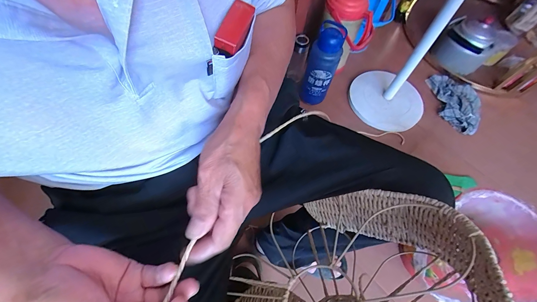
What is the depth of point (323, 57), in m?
0.83
